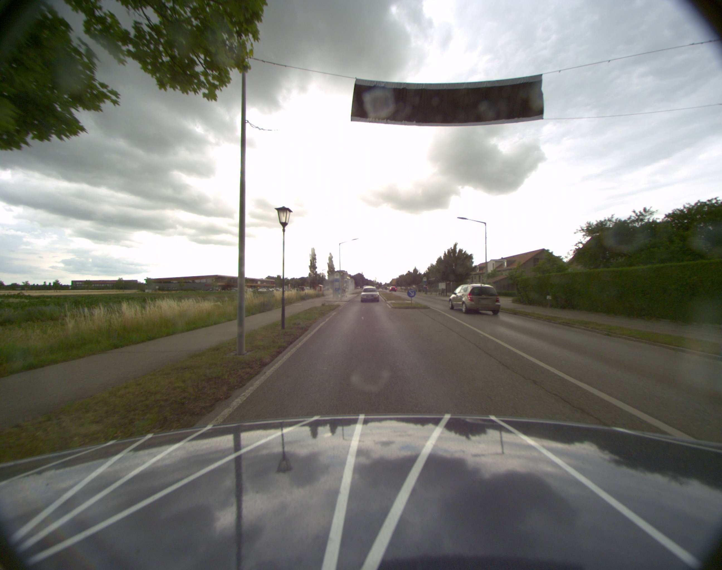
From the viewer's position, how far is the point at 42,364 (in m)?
5.53

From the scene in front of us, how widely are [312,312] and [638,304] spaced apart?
14.6 meters

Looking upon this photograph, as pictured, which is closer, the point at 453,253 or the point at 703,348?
the point at 703,348

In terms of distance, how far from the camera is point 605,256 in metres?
17.1

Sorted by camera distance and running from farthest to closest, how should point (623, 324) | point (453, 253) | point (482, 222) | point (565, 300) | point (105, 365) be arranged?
point (453, 253)
point (482, 222)
point (565, 300)
point (623, 324)
point (105, 365)

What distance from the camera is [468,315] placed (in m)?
13.4

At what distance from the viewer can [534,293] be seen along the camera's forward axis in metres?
16.6

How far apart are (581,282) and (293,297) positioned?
21882 millimetres

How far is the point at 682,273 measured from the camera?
853 cm

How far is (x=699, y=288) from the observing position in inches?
316

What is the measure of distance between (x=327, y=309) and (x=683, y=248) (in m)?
20.6

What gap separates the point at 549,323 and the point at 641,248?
1033 centimetres

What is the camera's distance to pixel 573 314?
12778 millimetres

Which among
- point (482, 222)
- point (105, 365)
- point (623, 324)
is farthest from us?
point (482, 222)

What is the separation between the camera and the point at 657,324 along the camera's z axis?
9310 millimetres

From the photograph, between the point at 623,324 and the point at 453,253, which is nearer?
the point at 623,324

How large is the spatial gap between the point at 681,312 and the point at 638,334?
2.81 metres

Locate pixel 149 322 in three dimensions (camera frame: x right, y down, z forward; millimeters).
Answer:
(-7410, 1220, 8840)

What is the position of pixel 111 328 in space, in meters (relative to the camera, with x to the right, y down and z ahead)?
(-7.44, 1.20, 7.52)

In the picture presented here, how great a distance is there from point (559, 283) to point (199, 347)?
1721cm

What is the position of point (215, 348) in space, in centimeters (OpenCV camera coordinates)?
(-407, 169, 702)

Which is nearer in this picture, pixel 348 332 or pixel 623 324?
pixel 348 332

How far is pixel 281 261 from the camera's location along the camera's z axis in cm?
852
